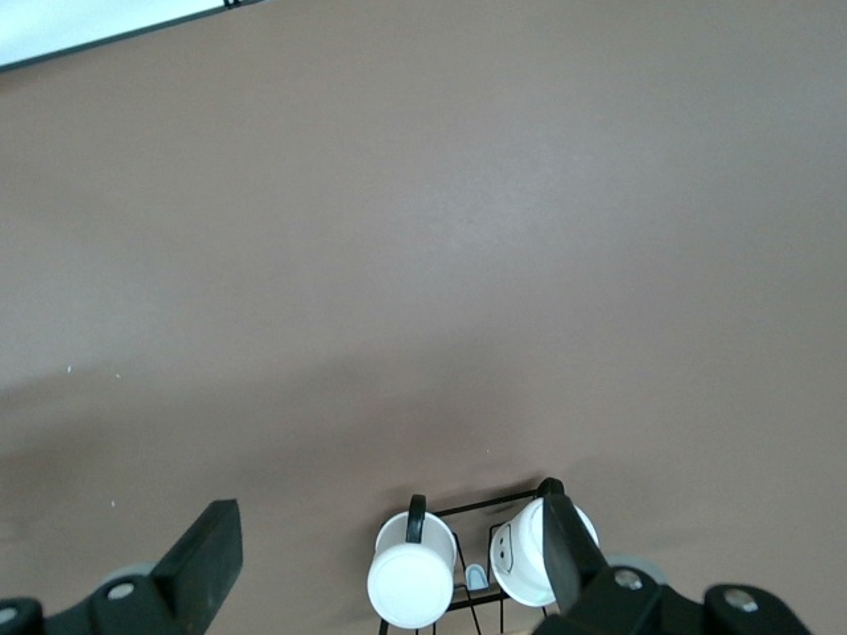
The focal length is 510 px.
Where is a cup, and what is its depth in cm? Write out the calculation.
Pixel: (410, 576)
Edge pixels: (373, 558), (454, 565)
Apparent size = sqrt((454 - 373)^2 + (565 - 558)^2) = 81 px
Actual size ≈ 8.3 cm
Depth = focal length * actual size / apparent size = 510 * 8.3 / 81 = 52.3 cm
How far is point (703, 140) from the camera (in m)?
0.60
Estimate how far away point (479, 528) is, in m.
0.65
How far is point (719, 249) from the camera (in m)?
0.61
